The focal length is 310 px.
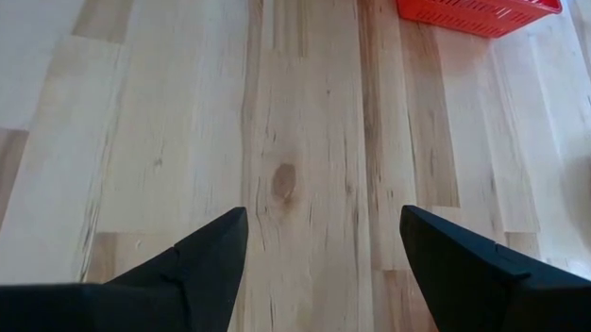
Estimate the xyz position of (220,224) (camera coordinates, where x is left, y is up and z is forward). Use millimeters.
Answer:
(22, -17, 89)

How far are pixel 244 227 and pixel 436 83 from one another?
0.847 feet

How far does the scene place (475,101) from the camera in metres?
0.293

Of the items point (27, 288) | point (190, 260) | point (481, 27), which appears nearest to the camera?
point (27, 288)

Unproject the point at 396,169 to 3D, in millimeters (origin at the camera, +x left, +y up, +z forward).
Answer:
(-82, -3, 246)

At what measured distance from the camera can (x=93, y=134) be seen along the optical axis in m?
0.191

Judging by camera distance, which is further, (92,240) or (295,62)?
(295,62)

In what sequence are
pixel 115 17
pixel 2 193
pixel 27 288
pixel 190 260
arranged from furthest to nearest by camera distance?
1. pixel 115 17
2. pixel 2 193
3. pixel 190 260
4. pixel 27 288

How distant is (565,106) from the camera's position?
1.089 feet

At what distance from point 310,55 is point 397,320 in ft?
0.699

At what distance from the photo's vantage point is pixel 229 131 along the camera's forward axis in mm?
216

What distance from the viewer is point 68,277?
0.549ft

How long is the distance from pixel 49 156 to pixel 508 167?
1.182 ft

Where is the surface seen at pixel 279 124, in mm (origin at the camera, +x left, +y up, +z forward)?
(11, 31, 228)

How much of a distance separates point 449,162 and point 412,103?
0.203 feet

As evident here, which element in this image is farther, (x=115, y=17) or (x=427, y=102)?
(x=427, y=102)

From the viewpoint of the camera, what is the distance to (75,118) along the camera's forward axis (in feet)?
0.627

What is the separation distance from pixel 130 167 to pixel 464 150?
269 mm

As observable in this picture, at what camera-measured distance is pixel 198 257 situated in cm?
6.8

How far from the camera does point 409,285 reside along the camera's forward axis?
221 mm

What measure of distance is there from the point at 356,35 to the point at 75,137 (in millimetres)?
231

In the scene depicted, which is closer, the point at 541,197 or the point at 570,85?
the point at 541,197

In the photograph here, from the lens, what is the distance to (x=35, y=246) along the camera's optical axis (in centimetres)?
16.7
